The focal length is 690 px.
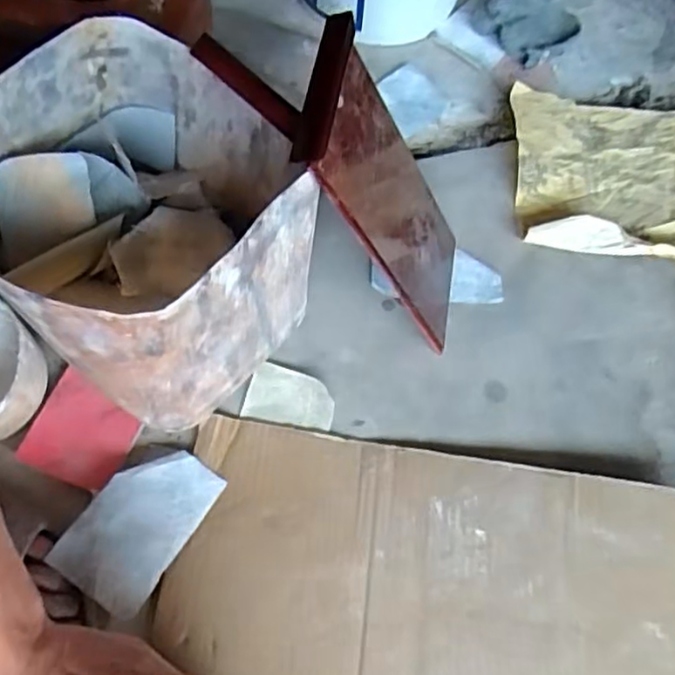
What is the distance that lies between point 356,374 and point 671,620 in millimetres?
263

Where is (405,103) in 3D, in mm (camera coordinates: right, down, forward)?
(65, -229, 656)

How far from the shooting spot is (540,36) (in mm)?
691

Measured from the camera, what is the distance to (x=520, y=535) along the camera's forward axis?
0.511 metres

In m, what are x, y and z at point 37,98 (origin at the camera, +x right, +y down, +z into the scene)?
(-0.209, -0.166, 0.447)

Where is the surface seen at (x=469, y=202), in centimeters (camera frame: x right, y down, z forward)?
(11.8, -12.4, 62.5)

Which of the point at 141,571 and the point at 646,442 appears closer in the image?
the point at 141,571

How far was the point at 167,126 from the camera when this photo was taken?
1.704ft

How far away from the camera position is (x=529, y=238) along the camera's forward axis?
24.10 inches

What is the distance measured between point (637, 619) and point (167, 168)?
47.6 centimetres

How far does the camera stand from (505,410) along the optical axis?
1.834 feet

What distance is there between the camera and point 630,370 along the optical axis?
1.934ft

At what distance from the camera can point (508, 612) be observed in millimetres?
493

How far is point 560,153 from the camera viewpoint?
2.146ft

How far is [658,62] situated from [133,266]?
1.989ft

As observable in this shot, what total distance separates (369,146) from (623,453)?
0.308m

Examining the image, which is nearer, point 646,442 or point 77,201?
point 77,201

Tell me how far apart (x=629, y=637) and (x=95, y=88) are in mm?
531

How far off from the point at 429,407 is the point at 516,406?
0.069 metres

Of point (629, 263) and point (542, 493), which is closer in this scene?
point (542, 493)

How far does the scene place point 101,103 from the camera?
0.502 m

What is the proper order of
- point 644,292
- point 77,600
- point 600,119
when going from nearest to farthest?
point 77,600 < point 644,292 < point 600,119

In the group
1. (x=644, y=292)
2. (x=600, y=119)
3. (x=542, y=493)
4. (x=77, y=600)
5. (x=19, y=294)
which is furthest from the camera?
(x=600, y=119)
